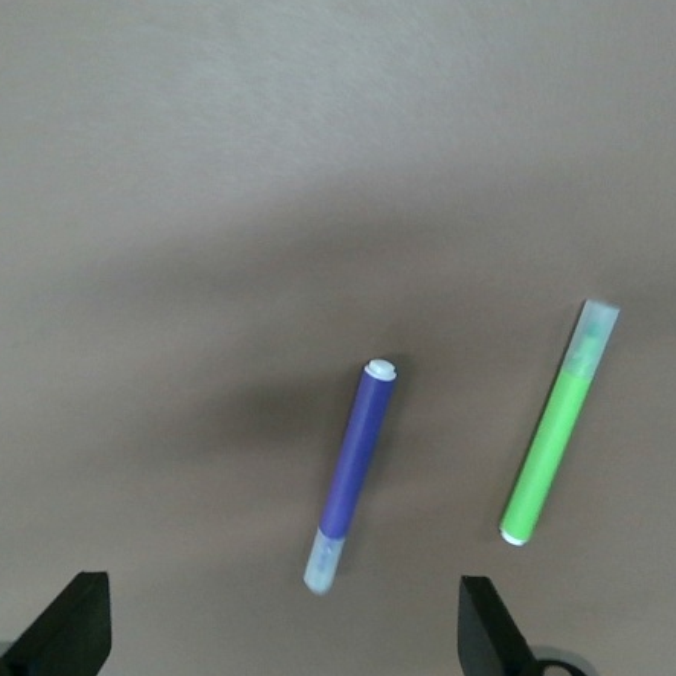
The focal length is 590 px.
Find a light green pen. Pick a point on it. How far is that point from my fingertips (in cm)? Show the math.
Where the fingertips would meet: pixel (286, 588), depth ≈ 16.4 cm
Light green pen: pixel (598, 316), depth ≈ 27.5 cm
Ahead = object depth - fingertip depth = 27.5 - 16.4 = 11.1 cm
Right of the fingertips ≈ 13.9 cm
Down from the fingertips ≈ -8.5 cm
Distance = √(ahead² + right² + down²) = √(11.1² + 13.9² + (-8.5)²) = 19.7 cm
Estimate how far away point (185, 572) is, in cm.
32.9
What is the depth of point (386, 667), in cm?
35.5
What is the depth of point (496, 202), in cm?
26.2
